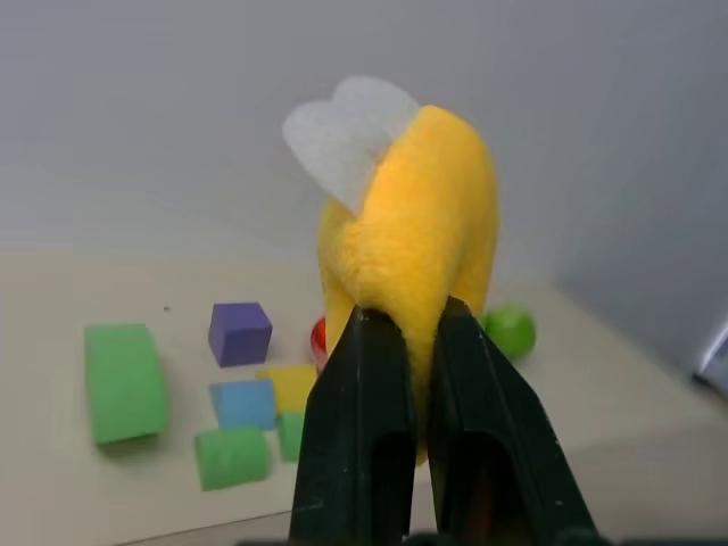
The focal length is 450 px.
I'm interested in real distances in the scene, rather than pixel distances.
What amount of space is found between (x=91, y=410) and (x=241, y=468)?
115mm

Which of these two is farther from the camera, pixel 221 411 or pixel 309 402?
pixel 221 411

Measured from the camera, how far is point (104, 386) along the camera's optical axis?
12.72 inches

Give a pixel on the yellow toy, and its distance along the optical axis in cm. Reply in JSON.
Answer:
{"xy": [415, 243], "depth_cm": 7.8}

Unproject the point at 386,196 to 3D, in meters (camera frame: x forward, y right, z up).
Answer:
(0.084, 0.004, 0.015)

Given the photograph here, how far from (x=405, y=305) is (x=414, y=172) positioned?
0.102 ft

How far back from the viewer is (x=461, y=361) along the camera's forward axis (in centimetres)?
6.8

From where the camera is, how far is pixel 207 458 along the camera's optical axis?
13.05 inches

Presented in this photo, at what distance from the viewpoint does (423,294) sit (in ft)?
0.24

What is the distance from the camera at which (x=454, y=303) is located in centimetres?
8.3

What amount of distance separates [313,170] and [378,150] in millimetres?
17

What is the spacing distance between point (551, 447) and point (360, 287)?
0.124ft

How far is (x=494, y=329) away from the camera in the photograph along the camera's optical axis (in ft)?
1.97

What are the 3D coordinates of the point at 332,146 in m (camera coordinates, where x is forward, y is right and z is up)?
(0.087, -0.006, 0.025)

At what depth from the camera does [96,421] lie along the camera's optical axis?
12.22 inches

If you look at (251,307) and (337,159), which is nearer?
(337,159)

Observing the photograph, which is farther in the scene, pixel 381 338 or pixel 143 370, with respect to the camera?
pixel 143 370

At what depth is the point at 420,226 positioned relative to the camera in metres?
0.08
